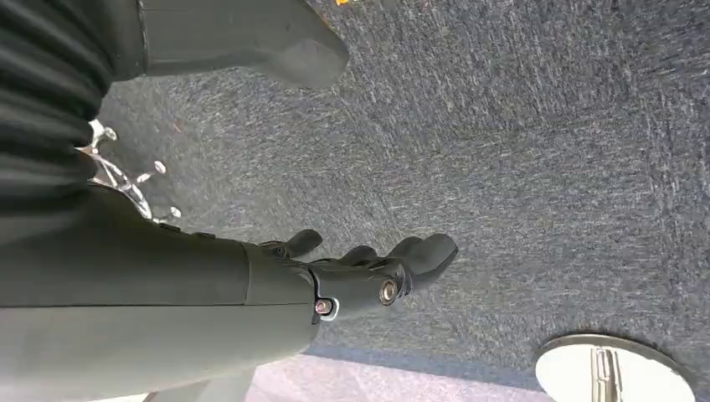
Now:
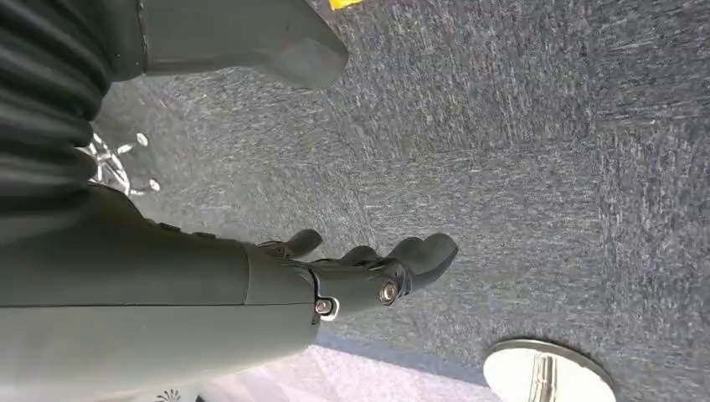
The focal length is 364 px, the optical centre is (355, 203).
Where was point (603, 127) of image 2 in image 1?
[646, 87]
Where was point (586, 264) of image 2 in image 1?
[641, 242]
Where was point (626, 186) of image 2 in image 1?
[680, 149]
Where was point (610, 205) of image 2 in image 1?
[663, 173]
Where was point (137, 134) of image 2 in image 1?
[155, 162]
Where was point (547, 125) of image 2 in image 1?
[581, 93]
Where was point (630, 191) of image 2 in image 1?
[684, 154]
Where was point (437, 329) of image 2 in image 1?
[480, 332]
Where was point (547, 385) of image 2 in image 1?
[610, 383]
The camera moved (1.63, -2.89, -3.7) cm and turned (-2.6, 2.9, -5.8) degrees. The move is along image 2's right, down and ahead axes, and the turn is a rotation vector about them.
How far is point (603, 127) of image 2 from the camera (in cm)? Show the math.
Same point in image 1: (646, 87)
Lens distortion: small
With the camera's turn undone = (646, 87) rotated by (2.6, -2.9, 5.8) degrees = (631, 102)
Parallax in x = 631 - 603 = 28 px
Pixels from centre = 631 - 355 = 276 px
Depth = (focal length * move right - pixels from centre * move ahead) / parallax = (364 * 1.63 - 276 * (-3.7)) / 28 = (593.32 - (-1021.2)) / 28 = 1614.52 / 28 = 57.7 cm
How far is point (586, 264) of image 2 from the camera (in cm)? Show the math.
Same point in image 1: (641, 242)
Lens distortion: small
With the camera's turn undone = (641, 242) rotated by (2.6, -2.9, 5.8) degrees = (607, 251)
Parallax in x = 607 - 586 = 21 px
Pixels from centre = 607 - 355 = 252 px
Depth = (focal length * move right - pixels from centre * move ahead) / parallax = (364 * 1.63 - 252 * (-3.7)) / 21 = (593.32 - (-932.4)) / 21 = 1525.72 / 21 = 72.7 cm
